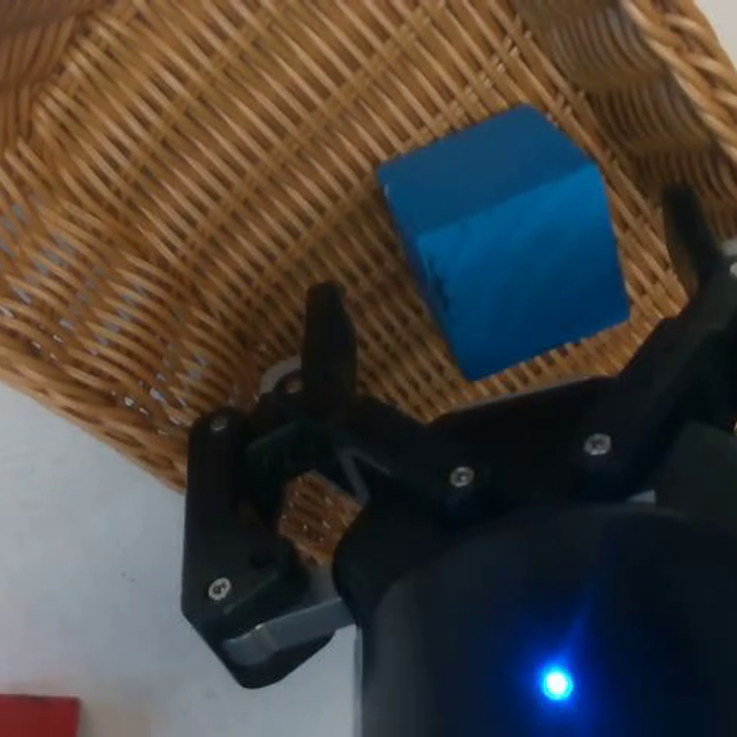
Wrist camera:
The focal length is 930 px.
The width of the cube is 5 centimeters.
